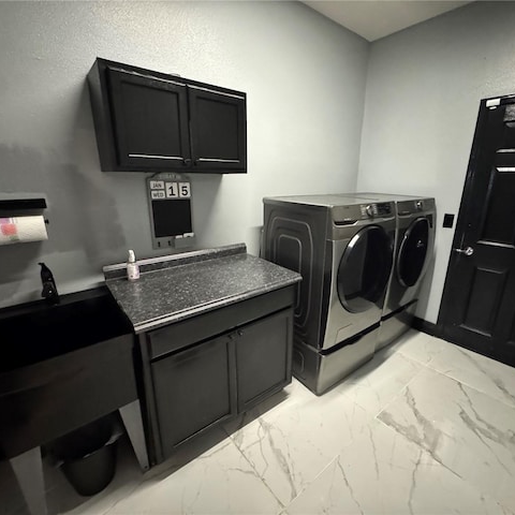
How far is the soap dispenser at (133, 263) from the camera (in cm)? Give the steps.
Edge pixels: (130, 249), (134, 280)
True size ≈ 17.9 cm
Size in pixels = √((134 − 130)² + (280 − 249)²) = 31 px
Focal length ≈ 270 px
Distance from the camera = focal length × true size / size in pixels = 270 × 17.9 / 31 = 155.9 cm
